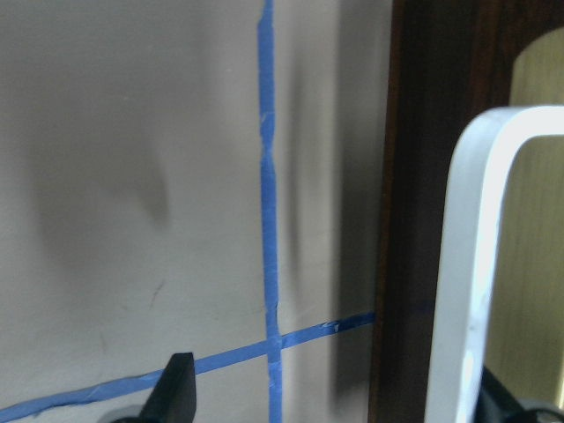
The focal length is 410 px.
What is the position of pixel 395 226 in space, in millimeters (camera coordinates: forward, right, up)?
(275, 75, -9)

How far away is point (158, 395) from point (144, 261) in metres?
0.117

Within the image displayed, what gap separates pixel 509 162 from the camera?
5.60 inches

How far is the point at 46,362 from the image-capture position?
21.1cm

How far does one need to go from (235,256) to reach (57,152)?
10.9cm

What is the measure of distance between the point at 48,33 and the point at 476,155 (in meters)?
0.188

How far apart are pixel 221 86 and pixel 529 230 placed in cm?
16.3

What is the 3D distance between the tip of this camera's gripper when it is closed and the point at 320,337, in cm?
13.1

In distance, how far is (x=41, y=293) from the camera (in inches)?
8.03

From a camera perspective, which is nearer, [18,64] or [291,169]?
[18,64]

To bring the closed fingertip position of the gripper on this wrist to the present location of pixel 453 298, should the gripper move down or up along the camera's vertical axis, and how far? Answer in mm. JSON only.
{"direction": "up", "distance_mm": 28}

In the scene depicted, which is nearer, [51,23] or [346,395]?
[51,23]

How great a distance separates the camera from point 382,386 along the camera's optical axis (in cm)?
30.5

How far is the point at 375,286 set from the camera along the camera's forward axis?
30.0 cm

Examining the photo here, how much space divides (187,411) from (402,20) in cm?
24.2

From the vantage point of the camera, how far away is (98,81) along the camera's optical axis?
7.71 inches

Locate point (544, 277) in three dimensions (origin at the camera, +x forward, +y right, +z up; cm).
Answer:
(16.2, 10.3, -2.6)

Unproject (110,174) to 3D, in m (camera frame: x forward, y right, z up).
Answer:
(0.207, -0.088, 0.020)

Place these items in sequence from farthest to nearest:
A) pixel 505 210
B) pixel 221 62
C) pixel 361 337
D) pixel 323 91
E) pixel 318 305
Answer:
pixel 361 337
pixel 318 305
pixel 323 91
pixel 221 62
pixel 505 210

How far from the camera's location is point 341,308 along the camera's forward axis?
29.1 centimetres

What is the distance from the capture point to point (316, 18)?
238 mm

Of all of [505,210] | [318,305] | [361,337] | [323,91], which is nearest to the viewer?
[505,210]

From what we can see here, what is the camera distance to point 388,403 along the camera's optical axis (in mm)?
300

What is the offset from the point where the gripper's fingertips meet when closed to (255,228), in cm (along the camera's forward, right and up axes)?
(8.8, -3.0, 4.8)

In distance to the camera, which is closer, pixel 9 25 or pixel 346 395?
pixel 9 25

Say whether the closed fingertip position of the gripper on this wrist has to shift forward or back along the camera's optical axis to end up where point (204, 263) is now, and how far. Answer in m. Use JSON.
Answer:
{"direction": "forward", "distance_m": 0.078}

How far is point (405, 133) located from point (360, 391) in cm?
19.8
